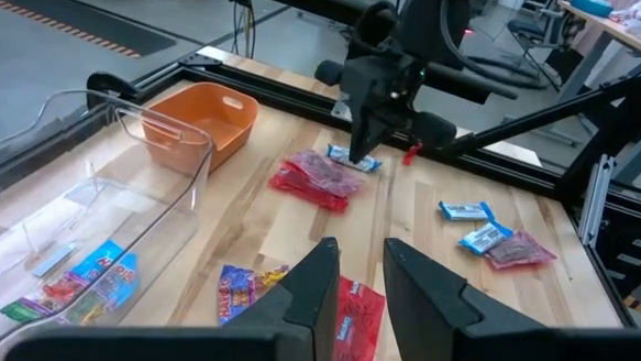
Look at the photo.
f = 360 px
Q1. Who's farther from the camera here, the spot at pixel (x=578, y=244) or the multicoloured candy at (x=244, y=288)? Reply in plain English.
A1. Between the spot at pixel (x=578, y=244) and the multicoloured candy at (x=244, y=288), the greater distance from the camera belongs to the spot at pixel (x=578, y=244).

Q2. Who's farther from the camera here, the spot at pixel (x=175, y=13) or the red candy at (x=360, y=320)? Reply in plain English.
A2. Between the spot at pixel (x=175, y=13) and the red candy at (x=360, y=320), the greater distance from the camera belongs to the spot at pixel (x=175, y=13).

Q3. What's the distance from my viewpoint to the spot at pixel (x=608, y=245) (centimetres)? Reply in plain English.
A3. The range from the camera to the spot at pixel (x=608, y=245) is 64 cm.

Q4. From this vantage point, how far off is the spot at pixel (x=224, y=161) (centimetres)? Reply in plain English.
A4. From where the picture was taken, the spot at pixel (x=224, y=161) is about 50 cm away.

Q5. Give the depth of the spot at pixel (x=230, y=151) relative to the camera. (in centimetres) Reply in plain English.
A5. The spot at pixel (x=230, y=151) has a depth from the camera of 50 cm.

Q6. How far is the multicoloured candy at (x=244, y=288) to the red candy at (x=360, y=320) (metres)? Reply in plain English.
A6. Straight-line distance, the multicoloured candy at (x=244, y=288) to the red candy at (x=360, y=320): 0.12 m.

